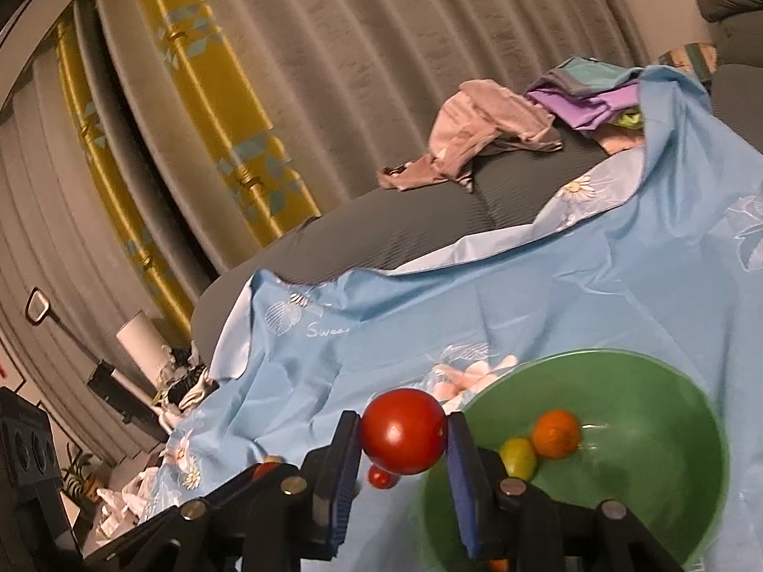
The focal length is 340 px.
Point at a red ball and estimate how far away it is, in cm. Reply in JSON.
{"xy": [406, 423], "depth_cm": 10.7}
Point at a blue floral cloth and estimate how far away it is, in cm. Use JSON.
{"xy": [642, 275], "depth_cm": 39.2}
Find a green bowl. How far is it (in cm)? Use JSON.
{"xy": [652, 450], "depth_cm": 20.7}
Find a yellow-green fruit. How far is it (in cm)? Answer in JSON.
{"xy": [516, 452], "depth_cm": 25.5}
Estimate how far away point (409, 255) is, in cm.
62.5
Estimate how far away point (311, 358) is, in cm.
59.1
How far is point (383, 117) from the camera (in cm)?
88.4
